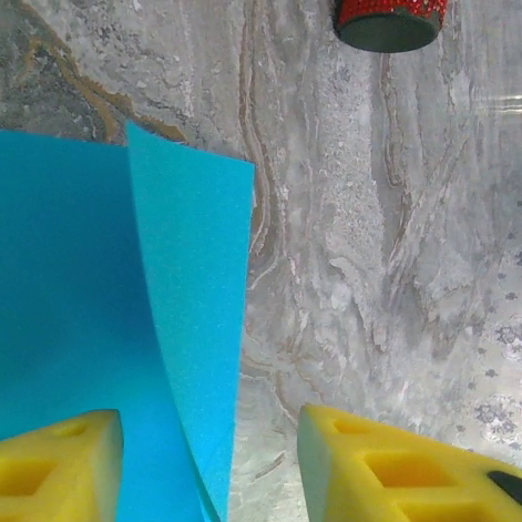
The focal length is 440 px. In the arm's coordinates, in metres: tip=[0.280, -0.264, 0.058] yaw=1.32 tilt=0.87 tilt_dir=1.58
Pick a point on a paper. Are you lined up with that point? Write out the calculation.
Paper: at (51, 333)
Spot straight below the gripper: (97, 371)
Offset right in the picture ≈ -0.012 m
Offset up in the picture ≈ 0.015 m
Picture right, in the arm's axes = (cos(yaw), sin(yaw)) = (cos(1.32), sin(1.32)) = (0.248, 0.969)
Picture up, in the arm's axes = (-sin(yaw), cos(yaw)) = (-0.969, 0.248)
Move = offset right * picture right + offset up * picture up = -0.012 * (0.248, 0.969) + 0.015 * (-0.969, 0.248) = (-0.018, -0.008) m
New position = tip + move = (0.280, -0.264) + (-0.018, -0.008) = (0.262, -0.272) m
Distance to move = sqrt((-0.018)^2 + (-0.008)^2) = 0.01970 m
Lined up (within 0.02 m)? 0.01970 < 0.02, so yes
